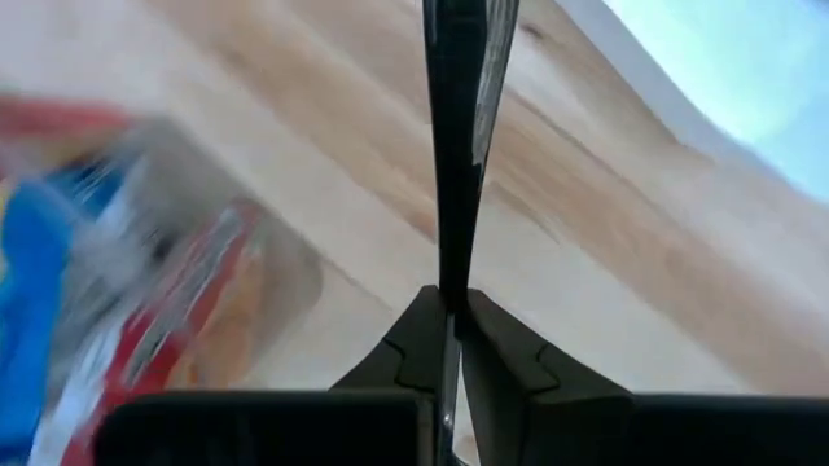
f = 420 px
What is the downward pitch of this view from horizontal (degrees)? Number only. 72
